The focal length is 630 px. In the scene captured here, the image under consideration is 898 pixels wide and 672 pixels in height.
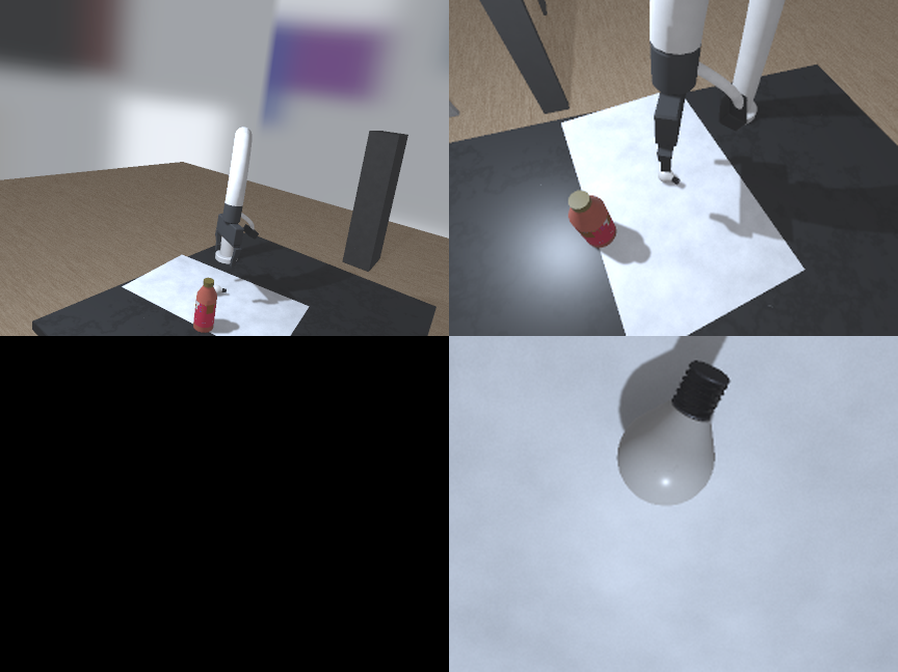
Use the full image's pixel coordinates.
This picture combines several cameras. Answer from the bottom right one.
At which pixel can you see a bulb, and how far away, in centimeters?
(674, 441), 19.0 centimeters

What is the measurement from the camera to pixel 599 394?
0.210 metres

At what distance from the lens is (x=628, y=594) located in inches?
10.08

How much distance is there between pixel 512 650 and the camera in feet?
0.889

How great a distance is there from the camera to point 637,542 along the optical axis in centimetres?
24.2

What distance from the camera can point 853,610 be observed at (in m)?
0.262

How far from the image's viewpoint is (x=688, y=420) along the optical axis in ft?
0.625
